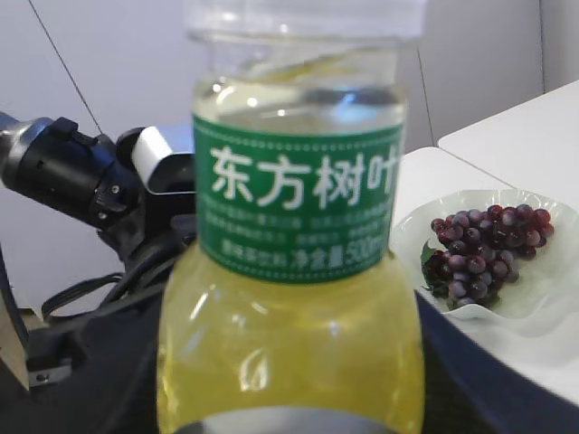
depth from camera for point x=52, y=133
approximately 336 mm

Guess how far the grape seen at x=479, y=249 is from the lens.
approximately 500 mm

